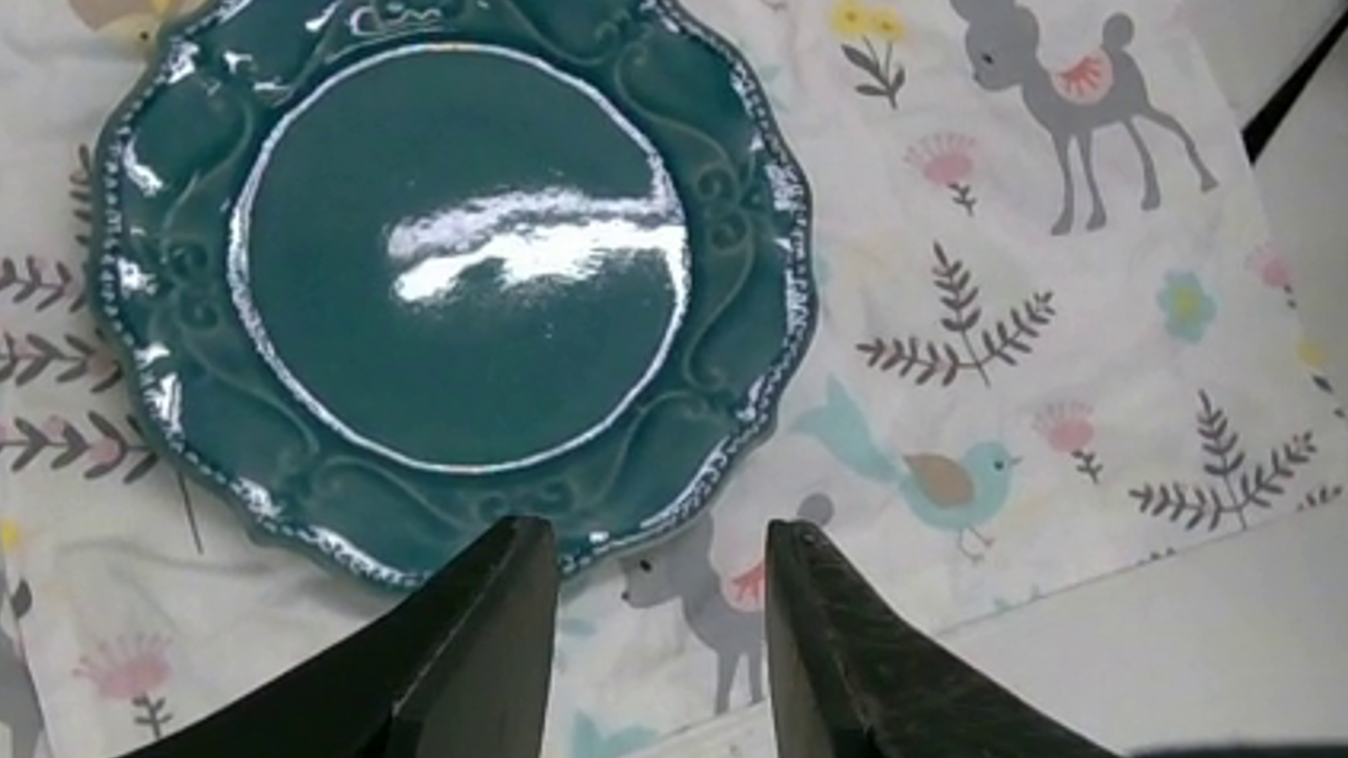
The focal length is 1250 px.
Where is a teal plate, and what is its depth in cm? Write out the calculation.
Position in the image: (454, 259)
Endpoints: (199, 12), (711, 496)
Apparent size = sqrt((711 - 199)**2 + (496 - 12)**2) = 705 px
Physical size ~ 20.0 cm
Depth = focal length * physical size / apparent size = 1250 * 20.0 / 705 = 35.5 cm
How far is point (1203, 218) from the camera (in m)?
0.450
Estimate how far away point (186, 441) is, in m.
0.330
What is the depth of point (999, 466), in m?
0.413
